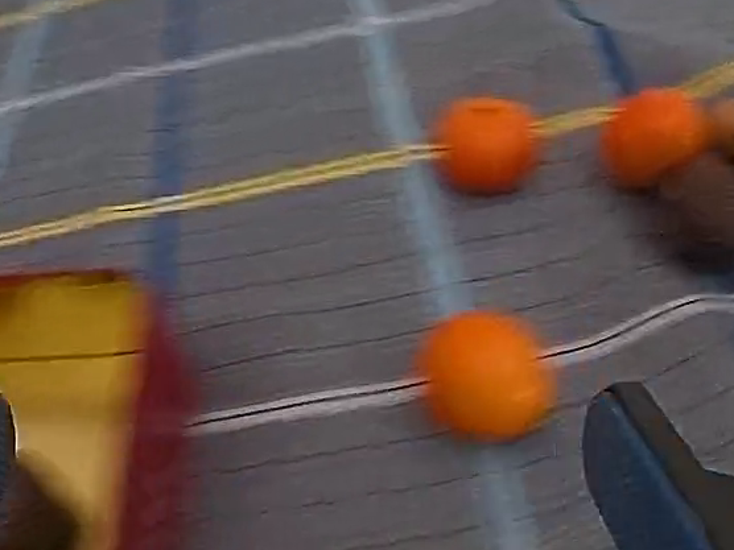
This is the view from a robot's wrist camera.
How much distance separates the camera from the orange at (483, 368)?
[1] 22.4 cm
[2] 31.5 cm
1
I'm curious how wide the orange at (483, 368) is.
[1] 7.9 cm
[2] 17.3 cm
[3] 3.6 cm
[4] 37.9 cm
3
